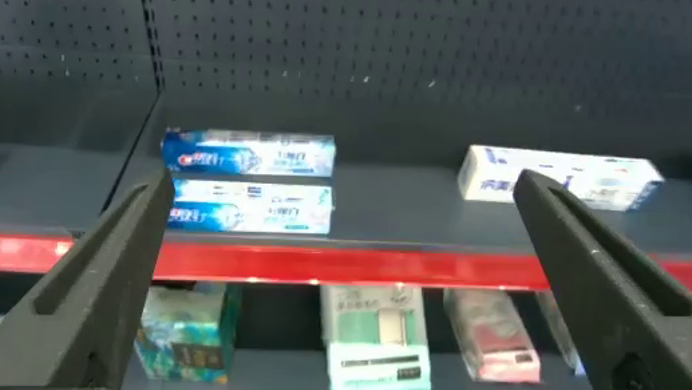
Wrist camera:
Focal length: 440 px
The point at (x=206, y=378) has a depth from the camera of 718 millimeters.
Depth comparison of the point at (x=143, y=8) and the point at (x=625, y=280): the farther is the point at (x=143, y=8).
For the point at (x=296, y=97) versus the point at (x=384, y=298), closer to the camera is the point at (x=296, y=97).
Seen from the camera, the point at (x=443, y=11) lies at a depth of 613 millimeters.
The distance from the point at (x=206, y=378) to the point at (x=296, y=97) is 484 millimeters.
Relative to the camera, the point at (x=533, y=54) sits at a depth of 668 millimeters.
